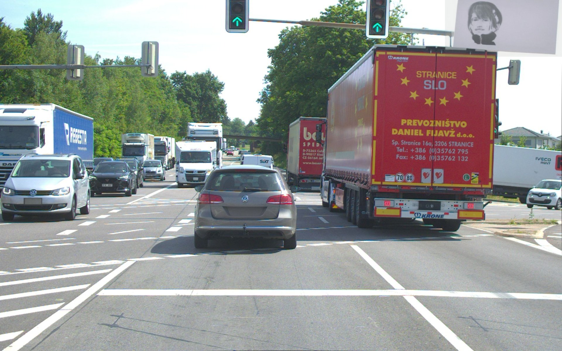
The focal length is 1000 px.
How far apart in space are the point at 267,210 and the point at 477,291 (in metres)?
4.75

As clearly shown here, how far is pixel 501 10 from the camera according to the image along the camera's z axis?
91.3 ft

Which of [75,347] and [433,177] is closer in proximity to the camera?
[75,347]

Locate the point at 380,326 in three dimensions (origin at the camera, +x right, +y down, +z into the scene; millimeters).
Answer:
(946, 1441, 9401)

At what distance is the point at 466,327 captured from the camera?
9.33 meters

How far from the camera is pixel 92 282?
12.5 metres

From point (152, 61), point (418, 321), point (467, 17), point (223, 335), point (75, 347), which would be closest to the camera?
point (75, 347)

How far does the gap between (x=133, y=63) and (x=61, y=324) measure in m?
29.6

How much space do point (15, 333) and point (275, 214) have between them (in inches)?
301

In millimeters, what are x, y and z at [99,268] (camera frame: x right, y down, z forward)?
(-2564, 1367, 14339)

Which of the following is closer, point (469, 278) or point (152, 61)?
point (469, 278)

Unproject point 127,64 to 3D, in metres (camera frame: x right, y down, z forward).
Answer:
(-5.76, -4.05, 38.17)

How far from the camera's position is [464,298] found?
11.4m

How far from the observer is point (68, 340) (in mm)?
8544

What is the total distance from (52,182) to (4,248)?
838 centimetres

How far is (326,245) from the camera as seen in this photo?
1831 centimetres

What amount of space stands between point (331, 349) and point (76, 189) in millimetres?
18243

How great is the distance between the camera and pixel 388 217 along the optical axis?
20.6 metres

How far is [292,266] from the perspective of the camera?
14.6 metres

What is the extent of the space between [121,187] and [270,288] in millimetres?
31144

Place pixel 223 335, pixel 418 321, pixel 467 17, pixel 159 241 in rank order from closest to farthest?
1. pixel 223 335
2. pixel 418 321
3. pixel 159 241
4. pixel 467 17

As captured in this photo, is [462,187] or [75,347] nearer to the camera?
[75,347]

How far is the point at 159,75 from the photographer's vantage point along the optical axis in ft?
126
